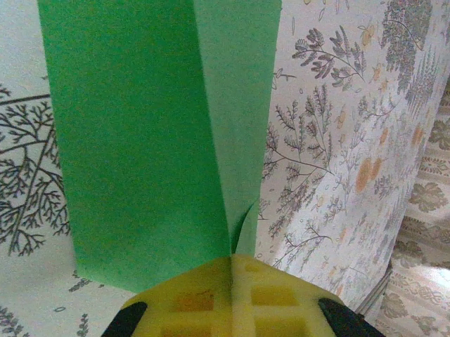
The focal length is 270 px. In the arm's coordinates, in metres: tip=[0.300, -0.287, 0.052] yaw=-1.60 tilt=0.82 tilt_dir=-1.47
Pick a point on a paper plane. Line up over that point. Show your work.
Paper plane: at (155, 140)
Spot straight below the gripper: (186, 240)
Offset right in the image: about -0.007 m
Offset up in the image: about 0.042 m
Image right, in the arm's axes = (cos(yaw), sin(yaw)) = (cos(-1.60), sin(-1.60)) = (-0.029, -1.000)
Image up, in the arm's axes = (-sin(yaw), cos(yaw)) = (1.000, -0.029)
Move = offset right * image right + offset up * image up = -0.007 * (-0.029, -1.000) + 0.042 * (1.000, -0.029) = (0.042, 0.006) m
Goal = tip + move = (0.300, -0.287) + (0.042, 0.006) = (0.342, -0.281) m
Distance to move = sqrt(0.042^2 + 0.006^2) = 0.042 m
Lined up already (within 0.02 m)? 0.042 >= 0.02, so no
